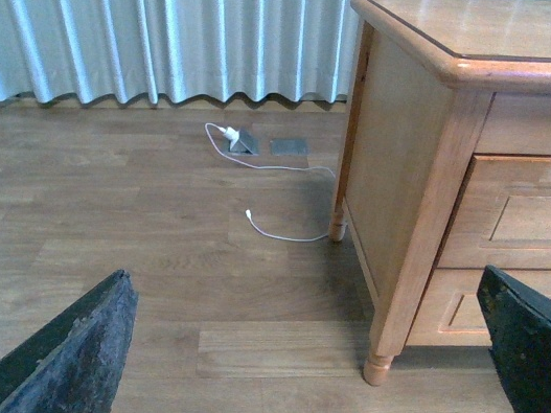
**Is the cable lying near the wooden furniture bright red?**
No, the cable is white rather than red.

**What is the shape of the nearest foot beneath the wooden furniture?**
Rounded, like a bulb

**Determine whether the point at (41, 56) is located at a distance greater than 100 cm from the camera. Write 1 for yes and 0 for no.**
1

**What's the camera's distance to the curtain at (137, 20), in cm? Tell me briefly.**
I'd say 140.8 cm.

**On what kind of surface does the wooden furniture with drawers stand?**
It stands on a greyish-brown floor with a wood-plank appearance.

